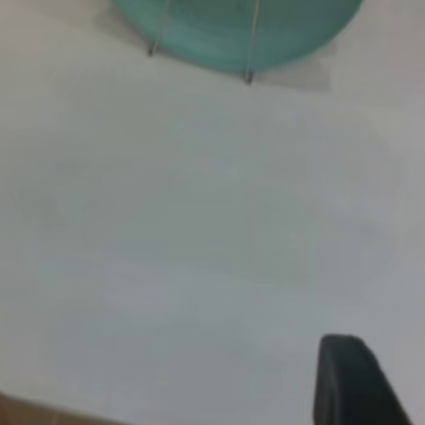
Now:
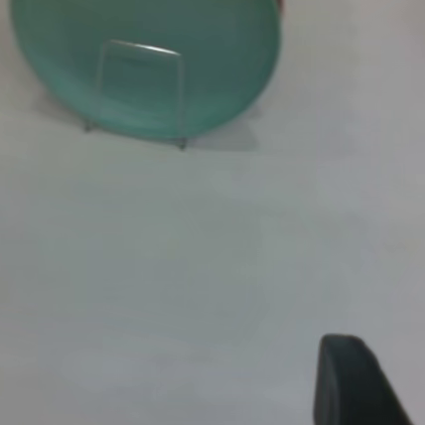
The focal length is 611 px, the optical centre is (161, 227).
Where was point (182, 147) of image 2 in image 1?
[249, 81]
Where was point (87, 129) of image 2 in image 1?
[150, 52]
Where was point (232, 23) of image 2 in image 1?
out of view
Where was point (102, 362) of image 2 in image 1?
[146, 296]
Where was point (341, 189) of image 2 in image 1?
[413, 143]
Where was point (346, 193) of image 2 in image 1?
[418, 148]
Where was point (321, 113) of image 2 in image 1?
[402, 56]
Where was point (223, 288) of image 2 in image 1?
[275, 235]
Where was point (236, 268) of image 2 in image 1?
[291, 215]
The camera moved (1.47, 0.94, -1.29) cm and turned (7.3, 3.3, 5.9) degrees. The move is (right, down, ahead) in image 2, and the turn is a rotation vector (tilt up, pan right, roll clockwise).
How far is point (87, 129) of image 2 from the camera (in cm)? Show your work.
Match in image 1: (150, 52)
Lens distortion: small
Corrected for the turn = (150, 52) rotated by (-7.3, -3.3, -5.9) degrees = (102, 137)
Disparity in x = 102 - 87 = 15 px
Pixels from centre = 102 - 161 = -59 px
Depth = (focal length × move right - pixels from centre × move ahead) / disparity = (611 × 1.47 - (-59) × (-1.29)) / 15 = (898.17 - 76.11) / 15 = 822.06 / 15 = 54.8 cm
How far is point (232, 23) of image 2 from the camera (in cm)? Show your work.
Match in image 1: out of view, so can't triangulate
Depth ≈ 49.9 cm
